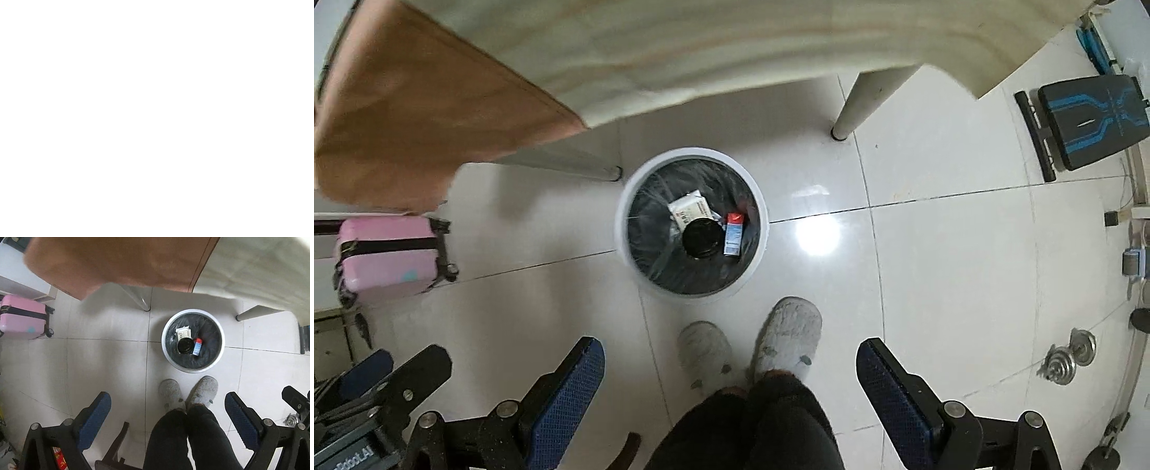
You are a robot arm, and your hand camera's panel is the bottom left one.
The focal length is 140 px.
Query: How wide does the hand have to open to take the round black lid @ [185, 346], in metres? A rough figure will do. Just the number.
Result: 0.09
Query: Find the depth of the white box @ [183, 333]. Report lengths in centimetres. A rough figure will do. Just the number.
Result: 69
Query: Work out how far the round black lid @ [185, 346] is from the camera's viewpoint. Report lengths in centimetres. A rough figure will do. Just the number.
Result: 70
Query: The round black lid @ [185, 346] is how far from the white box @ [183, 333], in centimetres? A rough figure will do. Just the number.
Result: 7
